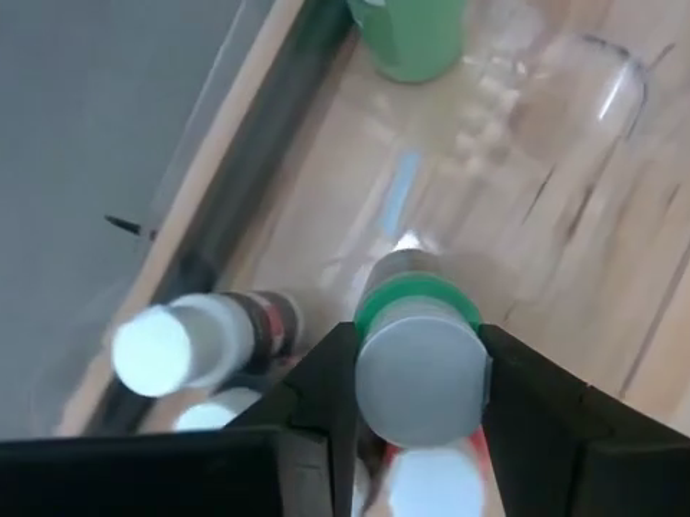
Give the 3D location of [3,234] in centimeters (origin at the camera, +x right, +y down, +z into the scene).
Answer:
(-88.3, -6.1, 129.1)

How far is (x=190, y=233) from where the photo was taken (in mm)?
242

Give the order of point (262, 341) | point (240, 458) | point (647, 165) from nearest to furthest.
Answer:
point (240, 458), point (262, 341), point (647, 165)

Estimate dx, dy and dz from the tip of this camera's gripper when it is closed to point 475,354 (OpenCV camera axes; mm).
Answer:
(4, -2, -22)

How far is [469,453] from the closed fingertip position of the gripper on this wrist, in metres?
0.04

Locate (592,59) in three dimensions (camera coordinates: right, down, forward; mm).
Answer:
(120, -97, 215)

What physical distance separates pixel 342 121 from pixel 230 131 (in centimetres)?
5.7

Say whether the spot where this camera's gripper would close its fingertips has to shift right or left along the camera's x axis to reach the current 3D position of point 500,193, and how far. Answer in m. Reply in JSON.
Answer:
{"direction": "right", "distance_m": 0.056}

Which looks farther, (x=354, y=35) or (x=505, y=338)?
(x=354, y=35)

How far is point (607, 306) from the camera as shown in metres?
0.21

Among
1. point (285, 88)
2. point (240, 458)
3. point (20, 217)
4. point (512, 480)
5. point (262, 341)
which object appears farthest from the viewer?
point (20, 217)

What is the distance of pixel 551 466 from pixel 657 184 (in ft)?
0.62

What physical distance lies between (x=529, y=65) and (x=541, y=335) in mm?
133

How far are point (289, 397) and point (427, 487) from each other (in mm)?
72

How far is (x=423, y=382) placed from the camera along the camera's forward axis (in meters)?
0.09

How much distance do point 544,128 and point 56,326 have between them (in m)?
1.33

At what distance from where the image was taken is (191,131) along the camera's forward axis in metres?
0.27

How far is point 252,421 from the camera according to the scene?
0.06 metres

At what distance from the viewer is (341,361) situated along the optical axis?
83 millimetres

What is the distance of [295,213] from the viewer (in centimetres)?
24.8

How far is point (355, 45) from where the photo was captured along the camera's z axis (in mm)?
245

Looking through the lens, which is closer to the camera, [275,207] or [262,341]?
[262,341]

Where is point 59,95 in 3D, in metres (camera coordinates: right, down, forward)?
(-0.735, -0.423, 1.277)

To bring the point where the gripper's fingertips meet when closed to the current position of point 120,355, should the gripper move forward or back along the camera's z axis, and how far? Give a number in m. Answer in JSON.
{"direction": "forward", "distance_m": 0.039}

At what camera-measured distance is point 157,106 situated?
3.969 feet

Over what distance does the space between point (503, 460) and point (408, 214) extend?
157 mm

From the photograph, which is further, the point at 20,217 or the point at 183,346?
the point at 20,217
